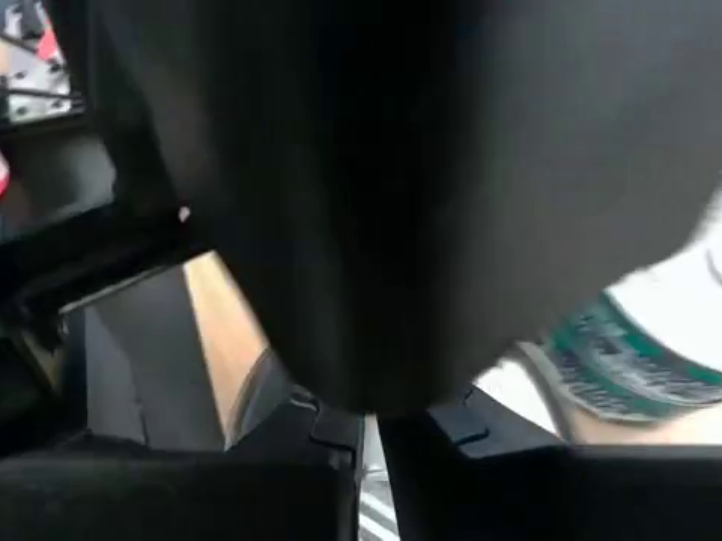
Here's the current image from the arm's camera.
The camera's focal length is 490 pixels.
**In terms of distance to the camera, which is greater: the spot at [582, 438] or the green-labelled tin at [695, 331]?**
spot at [582, 438]

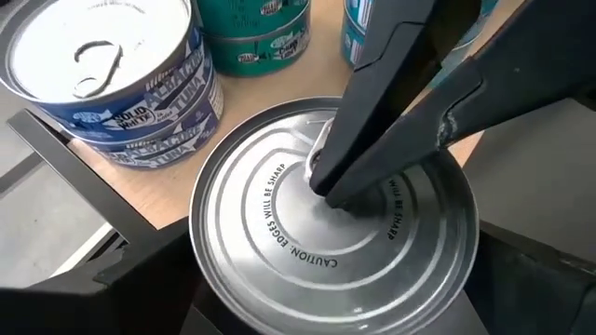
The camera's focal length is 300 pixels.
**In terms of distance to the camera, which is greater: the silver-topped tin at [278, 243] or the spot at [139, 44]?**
spot at [139, 44]

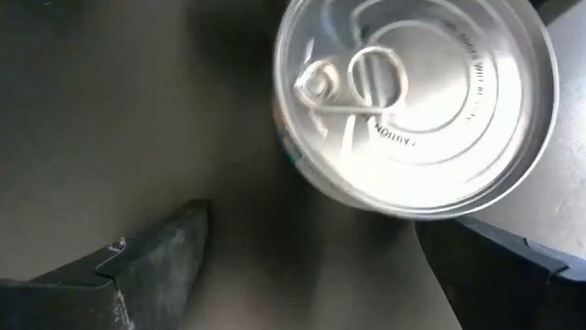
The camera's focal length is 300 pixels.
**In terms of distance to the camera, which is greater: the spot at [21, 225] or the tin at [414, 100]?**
spot at [21, 225]

